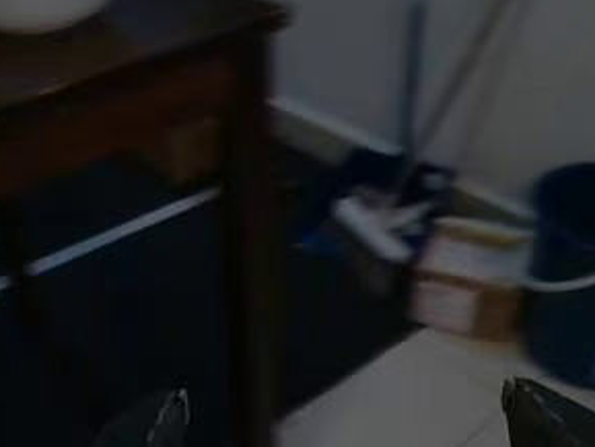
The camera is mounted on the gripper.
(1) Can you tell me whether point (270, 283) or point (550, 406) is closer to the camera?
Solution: Point (550, 406)
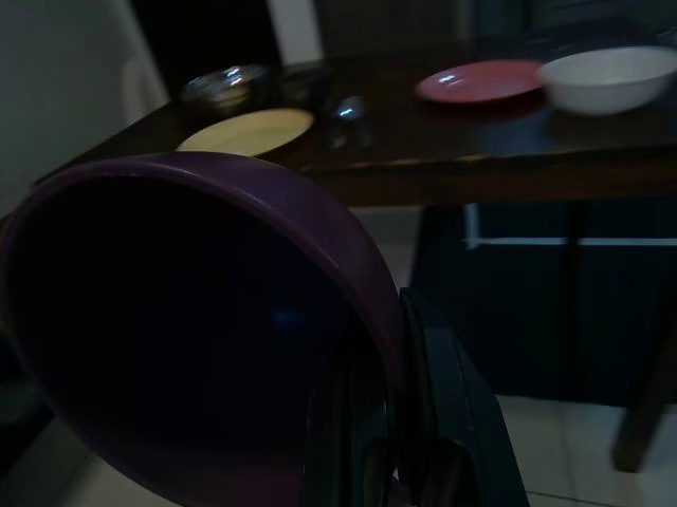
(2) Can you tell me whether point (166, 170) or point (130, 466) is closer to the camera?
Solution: Point (166, 170)
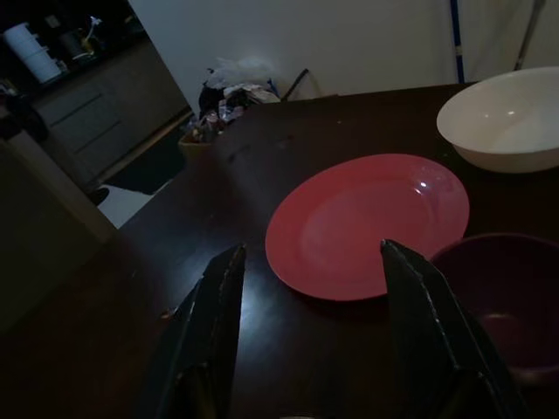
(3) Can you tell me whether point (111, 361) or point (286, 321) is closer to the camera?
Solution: Point (286, 321)
